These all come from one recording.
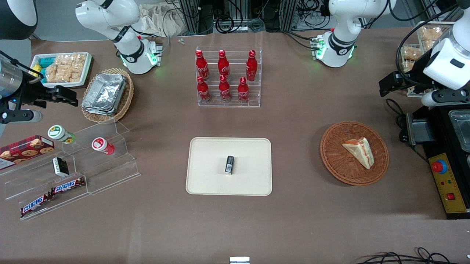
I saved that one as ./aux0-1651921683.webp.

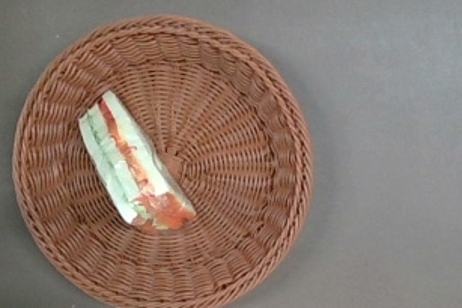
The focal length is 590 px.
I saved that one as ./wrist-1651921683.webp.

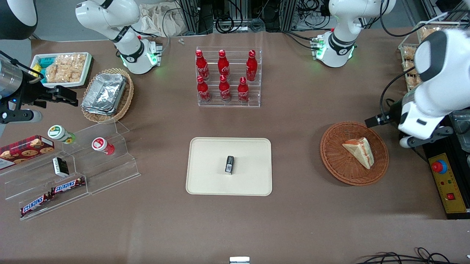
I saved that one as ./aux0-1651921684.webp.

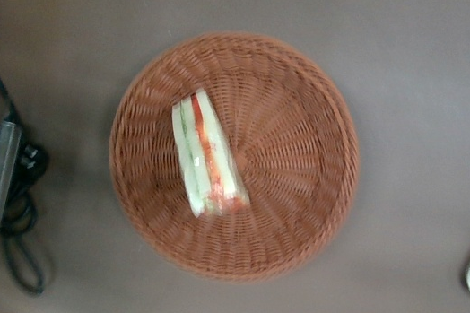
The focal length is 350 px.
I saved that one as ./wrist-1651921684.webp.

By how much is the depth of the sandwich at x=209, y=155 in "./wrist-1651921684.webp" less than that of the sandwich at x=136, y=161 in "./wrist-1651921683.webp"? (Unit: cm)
16.4 cm
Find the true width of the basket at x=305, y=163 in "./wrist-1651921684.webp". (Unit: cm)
About 28.9 cm
